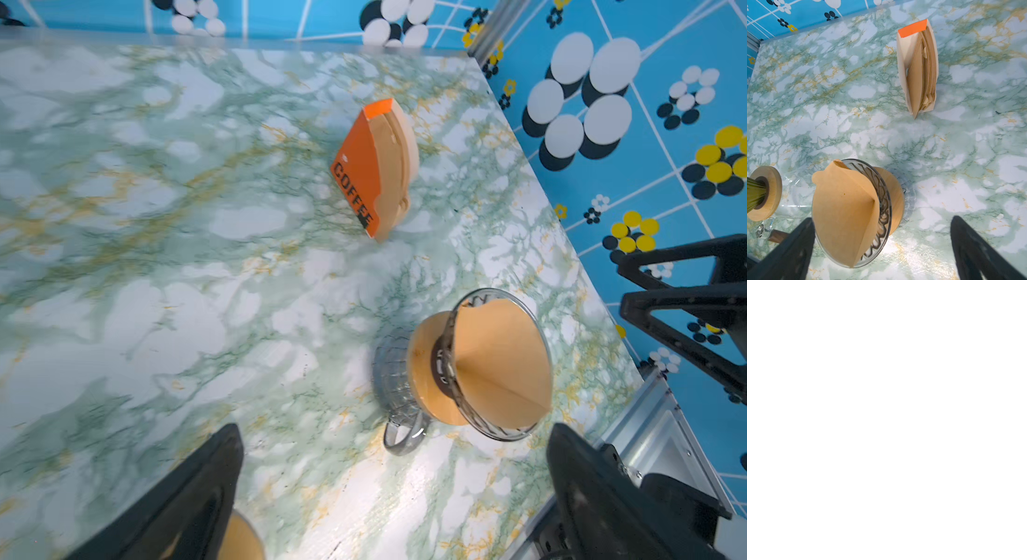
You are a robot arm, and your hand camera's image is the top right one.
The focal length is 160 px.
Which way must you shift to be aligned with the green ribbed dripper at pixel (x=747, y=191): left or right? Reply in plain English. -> Easy: left.
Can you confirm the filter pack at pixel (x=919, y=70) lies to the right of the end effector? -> Yep.
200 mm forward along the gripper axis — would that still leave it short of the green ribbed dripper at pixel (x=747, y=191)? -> Nope.
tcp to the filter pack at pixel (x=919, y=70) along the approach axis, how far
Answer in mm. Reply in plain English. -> It's 250 mm.
